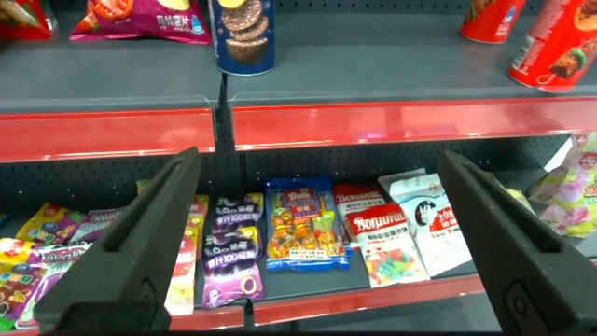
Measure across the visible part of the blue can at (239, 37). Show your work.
Actual size ~ 6.1 cm
Edge pixels: (214, 37), (274, 37)
Size in pixels = 274 - 214 = 60 px
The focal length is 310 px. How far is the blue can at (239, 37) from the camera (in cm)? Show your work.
Depth = focal length * actual size / size in pixels = 310 * 6.1 / 60 = 31.5 cm
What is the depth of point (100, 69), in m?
0.317
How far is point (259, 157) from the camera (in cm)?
69.9
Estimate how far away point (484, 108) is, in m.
0.307
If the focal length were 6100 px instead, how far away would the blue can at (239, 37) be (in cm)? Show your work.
Depth = focal length * actual size / size in pixels = 6100 * 6.1 / 60 = 620.2 cm
